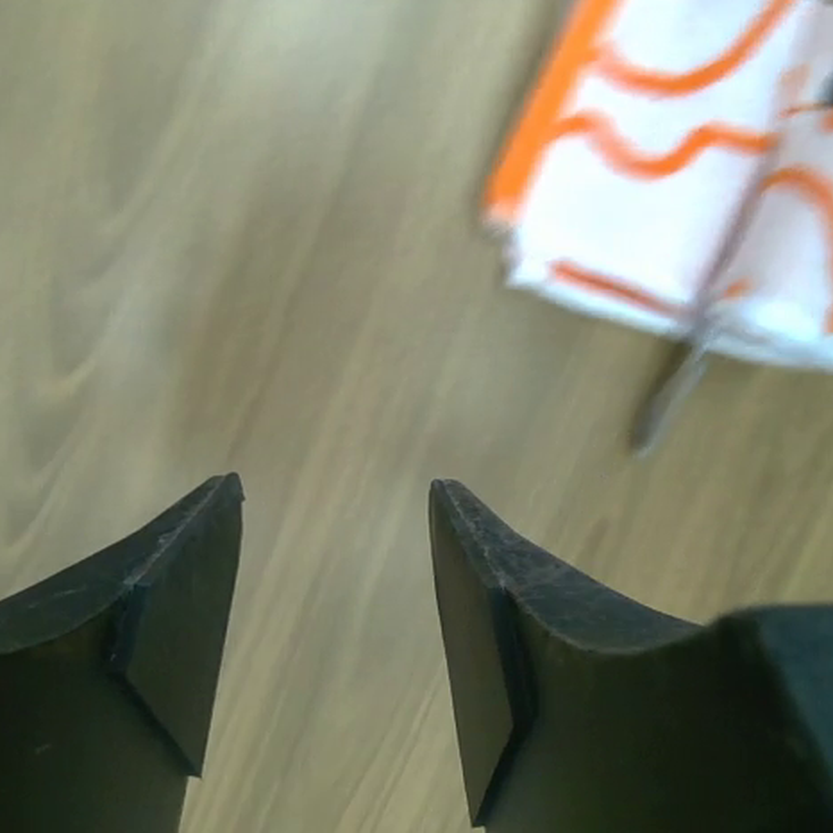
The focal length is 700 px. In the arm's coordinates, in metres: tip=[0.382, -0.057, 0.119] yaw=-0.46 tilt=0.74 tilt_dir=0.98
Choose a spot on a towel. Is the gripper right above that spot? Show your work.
Towel: at (680, 176)
Where the gripper would land: (310, 413)
Gap right in the picture ≈ 0.135 m
Gap up in the picture ≈ 0.085 m
Picture right, in the arm's axes = (cos(yaw), sin(yaw)) = (cos(-0.46), sin(-0.46)) = (0.896, -0.444)
Picture up, in the arm's axes = (-sin(yaw), cos(yaw)) = (0.444, 0.896)
Move = gap right × picture right + gap up × picture up = 0.135 × (0.896, -0.444) + 0.085 × (0.444, 0.896) = (0.159, 0.016) m
Goal = tip + move = (0.382, -0.057) + (0.159, 0.016) = (0.541, -0.041) m
Length of the move = √(0.159² + 0.016²) = 0.160 m
Lined up (within 0.02 m)? 0.160 ≥ 0.02, so no
